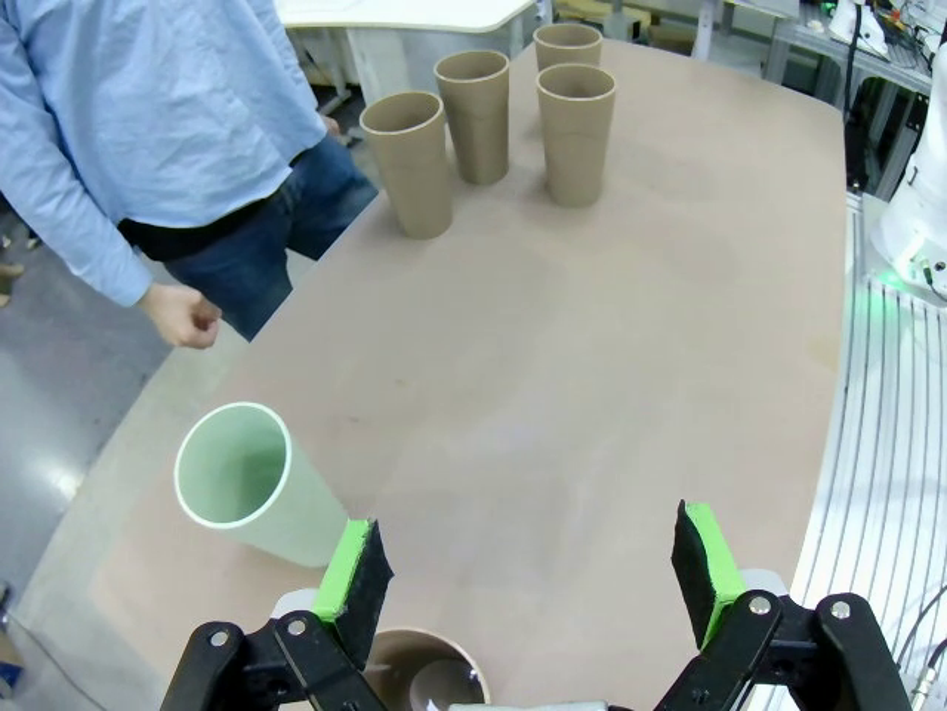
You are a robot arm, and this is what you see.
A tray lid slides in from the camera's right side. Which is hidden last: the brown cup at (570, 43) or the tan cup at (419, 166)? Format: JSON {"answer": "the tan cup"}
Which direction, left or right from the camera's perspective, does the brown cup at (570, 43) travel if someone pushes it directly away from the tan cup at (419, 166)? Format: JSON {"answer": "right"}
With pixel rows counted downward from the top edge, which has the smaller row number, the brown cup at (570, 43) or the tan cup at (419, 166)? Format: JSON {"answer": "the brown cup"}
